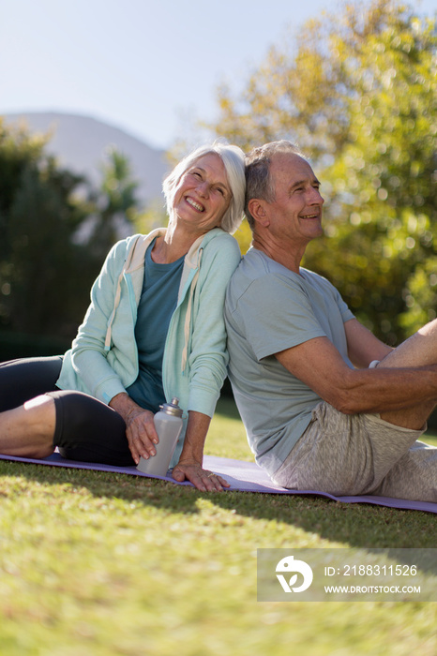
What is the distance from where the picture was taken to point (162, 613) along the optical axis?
4.80 feet

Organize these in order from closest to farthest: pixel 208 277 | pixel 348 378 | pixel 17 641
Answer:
pixel 17 641
pixel 348 378
pixel 208 277

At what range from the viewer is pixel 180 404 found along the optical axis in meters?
3.40

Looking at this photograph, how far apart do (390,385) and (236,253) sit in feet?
3.78

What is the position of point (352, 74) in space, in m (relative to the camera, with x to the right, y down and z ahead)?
(3.13, -5.95, 15.32)

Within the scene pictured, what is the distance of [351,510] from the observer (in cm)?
286

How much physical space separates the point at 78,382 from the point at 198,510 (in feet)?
4.66

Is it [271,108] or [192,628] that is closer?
[192,628]

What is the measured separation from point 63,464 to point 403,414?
1595 mm

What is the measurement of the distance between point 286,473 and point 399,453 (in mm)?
546

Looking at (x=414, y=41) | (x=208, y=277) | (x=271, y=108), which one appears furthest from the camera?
(x=271, y=108)

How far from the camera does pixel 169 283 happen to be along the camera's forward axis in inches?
141

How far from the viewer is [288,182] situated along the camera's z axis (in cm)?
344

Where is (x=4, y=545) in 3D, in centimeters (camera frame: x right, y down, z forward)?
(-59, 60, 179)

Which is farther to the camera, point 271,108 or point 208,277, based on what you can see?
point 271,108

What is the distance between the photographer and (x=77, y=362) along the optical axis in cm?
355

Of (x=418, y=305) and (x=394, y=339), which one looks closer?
(x=418, y=305)

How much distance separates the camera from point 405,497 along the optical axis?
132 inches

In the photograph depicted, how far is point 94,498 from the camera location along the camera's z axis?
8.10 ft

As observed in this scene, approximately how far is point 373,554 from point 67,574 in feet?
3.24

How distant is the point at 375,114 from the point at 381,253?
5418mm

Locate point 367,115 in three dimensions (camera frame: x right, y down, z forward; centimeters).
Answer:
(283, -405, 1246)

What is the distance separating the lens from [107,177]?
36.7 meters
